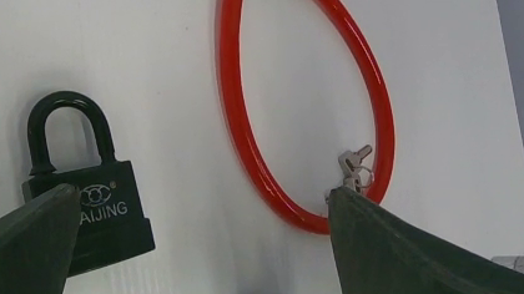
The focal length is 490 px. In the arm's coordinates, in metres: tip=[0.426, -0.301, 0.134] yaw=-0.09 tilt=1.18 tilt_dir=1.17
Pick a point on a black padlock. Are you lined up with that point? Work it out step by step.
Black padlock: at (115, 234)
Going straight down, the gripper lands at: (61, 212)
Error right in the image ≈ 0.017 m
Error up in the image ≈ -0.012 m
Image right, in the arm's axes = (cos(yaw), sin(yaw)) = (cos(-0.09), sin(-0.09)) = (0.996, -0.090)
Image up, in the arm's axes = (-sin(yaw), cos(yaw)) = (0.090, 0.996)
Move = error right × image right + error up × image up = 0.017 × (0.996, -0.090) + (-0.012) × (0.090, 0.996) = (0.016, -0.013) m
Target = tip + move = (0.426, -0.301) + (0.016, -0.013) = (0.442, -0.314) m
Length of the move = √(0.016² + (-0.013)²) = 0.021 m
Lined up (within 0.02 m)? 0.021 ≥ 0.02, so no
